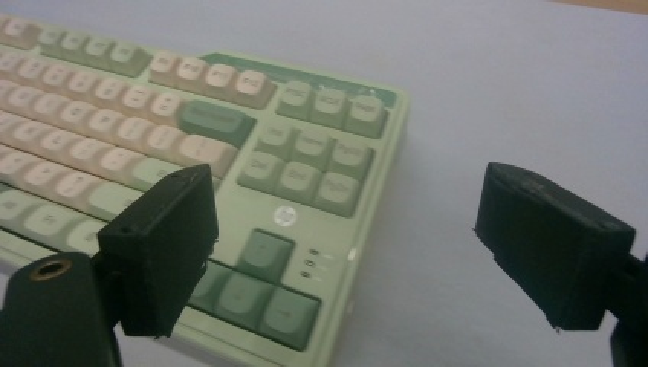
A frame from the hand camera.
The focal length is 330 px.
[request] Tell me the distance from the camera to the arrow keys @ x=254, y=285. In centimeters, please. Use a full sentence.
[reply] Along the camera's viewing axis, the arrow keys @ x=254, y=285 are 12.8 cm out.
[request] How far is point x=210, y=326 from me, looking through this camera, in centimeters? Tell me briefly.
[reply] Point x=210, y=326 lies at roughly 12.4 cm from the camera.
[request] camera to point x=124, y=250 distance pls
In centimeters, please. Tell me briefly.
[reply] Point x=124, y=250 sits 6.4 cm from the camera.
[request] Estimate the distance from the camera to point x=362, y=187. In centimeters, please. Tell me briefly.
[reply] Judging by eye, point x=362, y=187 is 15.2 cm from the camera.
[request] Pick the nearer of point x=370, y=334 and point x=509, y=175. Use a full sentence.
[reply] Of point x=370, y=334 and point x=509, y=175, nearest the camera position is point x=509, y=175.
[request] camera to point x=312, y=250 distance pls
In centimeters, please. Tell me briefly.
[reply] The distance from the camera to point x=312, y=250 is 13.8 cm.
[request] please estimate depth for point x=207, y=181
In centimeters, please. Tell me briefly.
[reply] The camera depth at point x=207, y=181 is 9.1 cm.
